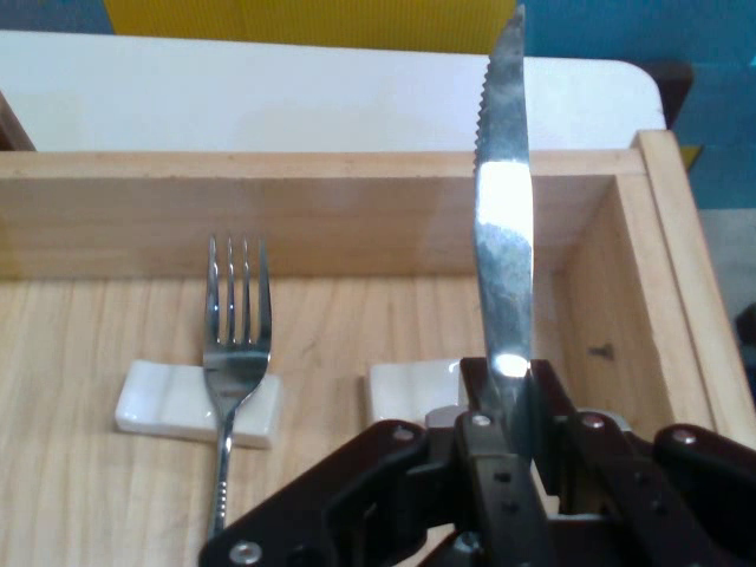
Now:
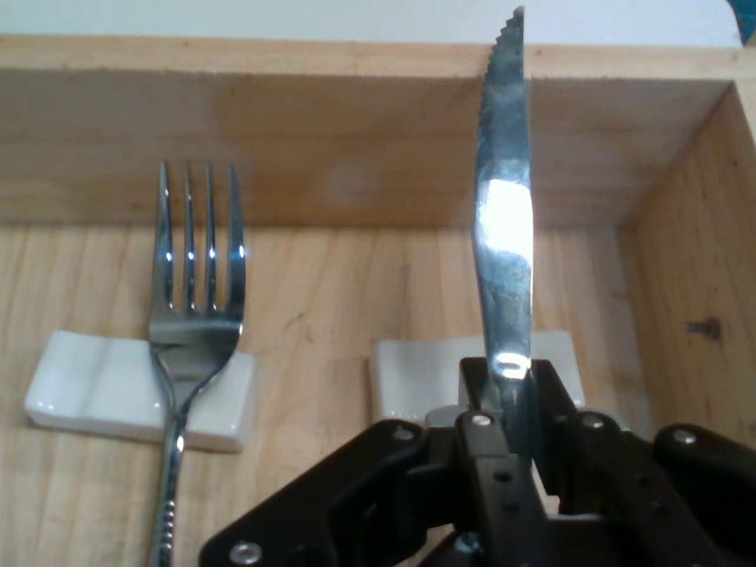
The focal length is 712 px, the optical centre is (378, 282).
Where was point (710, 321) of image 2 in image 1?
[606, 347]
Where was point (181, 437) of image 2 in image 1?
[229, 437]
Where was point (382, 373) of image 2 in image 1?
[373, 388]
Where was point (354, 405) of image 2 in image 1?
[353, 412]
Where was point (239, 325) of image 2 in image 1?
[267, 354]
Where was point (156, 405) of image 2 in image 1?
[209, 414]
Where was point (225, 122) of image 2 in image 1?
[256, 208]
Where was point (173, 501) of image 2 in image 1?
[225, 482]
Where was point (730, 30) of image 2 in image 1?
[654, 104]
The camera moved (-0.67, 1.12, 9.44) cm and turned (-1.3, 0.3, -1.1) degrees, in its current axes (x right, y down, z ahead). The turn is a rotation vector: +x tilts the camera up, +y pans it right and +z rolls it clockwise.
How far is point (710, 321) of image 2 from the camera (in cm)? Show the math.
Match in image 1: (606, 347)
Lens distortion: small
Corrected for the turn = (606, 347) rotated by (1.3, -0.3, 1.1) degrees = (600, 335)
Shift in x = 600 - 710 = -110 px
Pixels from centre = 600 - 378 = 222 px
Depth = (focal length * move right - pixels from centre * move ahead) / shift = (712 * (-0.67) - 222 * 9.44) / (-110) = (-477.04 - 2095.68) / (-110) = -2572.72 / (-110) = 23.4 cm
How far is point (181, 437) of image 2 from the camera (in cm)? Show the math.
Match in image 1: (229, 437)
Lens distortion: small
Corrected for the turn = (229, 437) rotated by (1.3, -0.3, 1.1) degrees = (223, 417)
Shift in x = 223 - 181 = 42 px
Pixels from centre = 223 - 378 = -155 px
Depth = (focal length * move right - pixels from centre * move ahead) / shift = (712 * (-0.67) - (-155) * 9.44) / 42 = (-477.04 - (-1463.2)) / 42 = 986.16 / 42 = 23.5 cm
